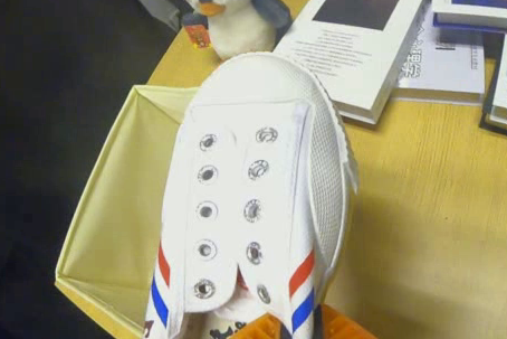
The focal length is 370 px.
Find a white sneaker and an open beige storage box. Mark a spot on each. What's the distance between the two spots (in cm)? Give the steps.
White sneaker: at (255, 196), depth ≈ 13.1 cm
Open beige storage box: at (111, 229), depth ≈ 38.5 cm
Gap across the image ≈ 22.1 cm
Depth gap = 38.5 − 13.1 = 25.4 cm
Straight-line distance = √(gap across the image² + depth gap²) = √(22.1² + 25.4²) = 33.7 cm
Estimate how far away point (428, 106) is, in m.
0.454
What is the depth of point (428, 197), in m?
0.404
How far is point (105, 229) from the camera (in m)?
0.377
